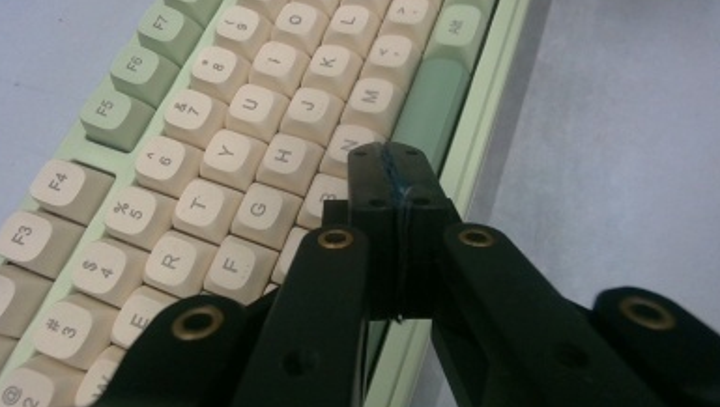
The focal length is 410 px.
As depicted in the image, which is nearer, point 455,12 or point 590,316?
point 590,316

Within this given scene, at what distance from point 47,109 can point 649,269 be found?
10.23 inches

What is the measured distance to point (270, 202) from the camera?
0.405 feet

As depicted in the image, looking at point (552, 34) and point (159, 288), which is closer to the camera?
point (159, 288)

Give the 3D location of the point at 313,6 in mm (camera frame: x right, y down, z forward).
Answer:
(-17, -74, 151)

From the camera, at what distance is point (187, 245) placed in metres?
0.121

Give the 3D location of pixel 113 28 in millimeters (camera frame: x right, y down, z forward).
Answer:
(-127, -90, 207)

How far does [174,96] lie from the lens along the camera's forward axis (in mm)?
137

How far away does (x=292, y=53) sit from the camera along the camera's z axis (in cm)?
14.3

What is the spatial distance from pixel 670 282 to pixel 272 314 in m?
0.130

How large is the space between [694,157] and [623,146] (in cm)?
2.3

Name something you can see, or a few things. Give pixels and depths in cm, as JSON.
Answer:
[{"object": "green space bar", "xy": [427, 111], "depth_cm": 13.0}]

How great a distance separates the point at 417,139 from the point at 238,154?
0.058m

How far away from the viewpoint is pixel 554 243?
0.136 m

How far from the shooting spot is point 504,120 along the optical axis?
6.13 inches

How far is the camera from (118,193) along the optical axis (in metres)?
0.126

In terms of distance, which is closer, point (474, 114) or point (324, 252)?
point (324, 252)

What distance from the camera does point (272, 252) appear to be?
0.398 ft
